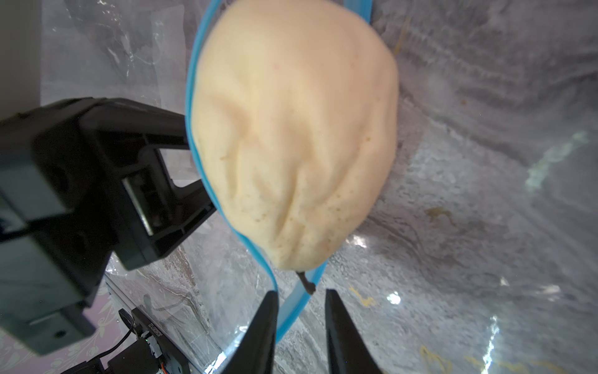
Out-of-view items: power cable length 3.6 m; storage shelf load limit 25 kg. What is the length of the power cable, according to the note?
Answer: The note gives the power cable's length as 3.6 m.
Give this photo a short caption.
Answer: Pale yellow pear above gripper fingertips
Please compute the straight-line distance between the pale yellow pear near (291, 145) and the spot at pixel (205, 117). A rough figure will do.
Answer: Around 3cm.
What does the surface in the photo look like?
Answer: It is a shiny grey surface with a marble-like pattern.
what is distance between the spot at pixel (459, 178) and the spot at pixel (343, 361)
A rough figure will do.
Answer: Around 8cm.
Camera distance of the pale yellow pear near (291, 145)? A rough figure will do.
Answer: Around 6cm.
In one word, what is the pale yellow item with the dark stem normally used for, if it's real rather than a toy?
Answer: Eating
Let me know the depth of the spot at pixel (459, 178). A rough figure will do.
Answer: Around 8cm.
